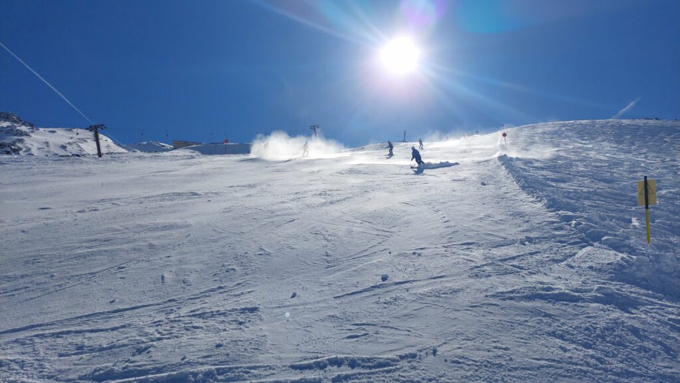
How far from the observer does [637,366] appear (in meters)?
3.70

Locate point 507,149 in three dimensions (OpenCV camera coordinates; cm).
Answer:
(1235, -314, 2522)

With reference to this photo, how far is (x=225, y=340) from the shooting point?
13.6ft

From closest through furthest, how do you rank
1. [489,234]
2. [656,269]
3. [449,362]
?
1. [449,362]
2. [656,269]
3. [489,234]

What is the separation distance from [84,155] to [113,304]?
36.6 metres

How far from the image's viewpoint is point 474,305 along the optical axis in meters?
4.74

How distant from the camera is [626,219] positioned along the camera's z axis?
8.02m

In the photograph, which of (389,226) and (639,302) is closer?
(639,302)

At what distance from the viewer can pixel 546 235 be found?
23.1 ft

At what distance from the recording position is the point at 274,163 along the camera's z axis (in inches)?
989

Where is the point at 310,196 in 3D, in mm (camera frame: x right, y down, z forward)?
(-1009, 181, 11648)

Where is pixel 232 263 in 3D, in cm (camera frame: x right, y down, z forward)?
(-200, 134, 636)

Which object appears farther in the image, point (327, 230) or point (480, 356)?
point (327, 230)

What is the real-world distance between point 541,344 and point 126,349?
4890 mm

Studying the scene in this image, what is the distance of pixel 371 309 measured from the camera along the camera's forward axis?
473cm

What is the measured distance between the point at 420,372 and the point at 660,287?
4.32 m

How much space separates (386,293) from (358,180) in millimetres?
9917

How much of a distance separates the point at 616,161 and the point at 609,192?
322 inches

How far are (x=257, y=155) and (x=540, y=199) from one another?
96.2 feet

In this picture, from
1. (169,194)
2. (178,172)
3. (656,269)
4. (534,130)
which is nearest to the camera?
(656,269)

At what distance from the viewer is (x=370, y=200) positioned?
428 inches

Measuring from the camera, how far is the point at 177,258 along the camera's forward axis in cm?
662

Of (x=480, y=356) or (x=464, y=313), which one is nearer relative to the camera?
(x=480, y=356)
